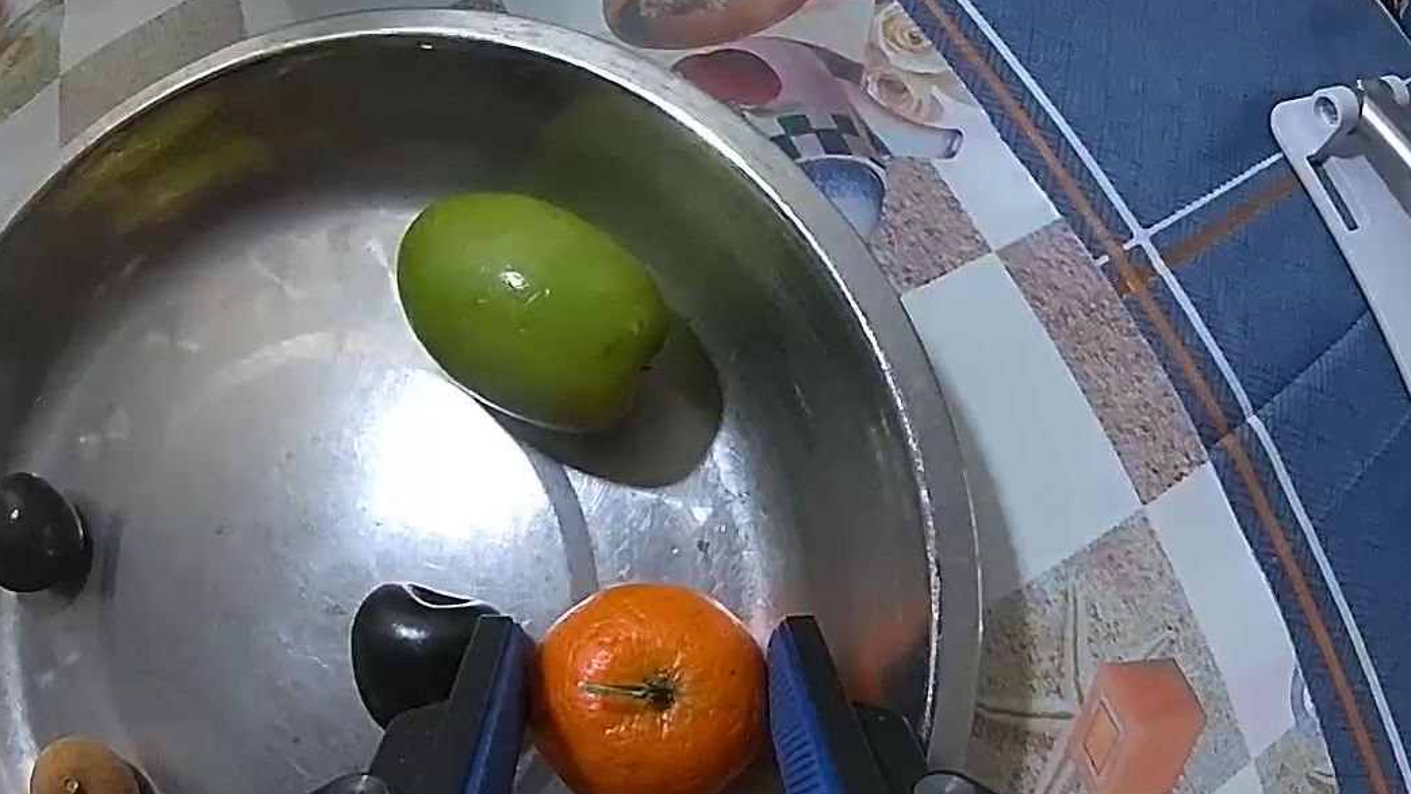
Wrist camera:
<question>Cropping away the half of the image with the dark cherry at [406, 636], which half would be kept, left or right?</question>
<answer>right</answer>
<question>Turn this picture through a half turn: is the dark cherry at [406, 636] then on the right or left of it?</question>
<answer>right</answer>
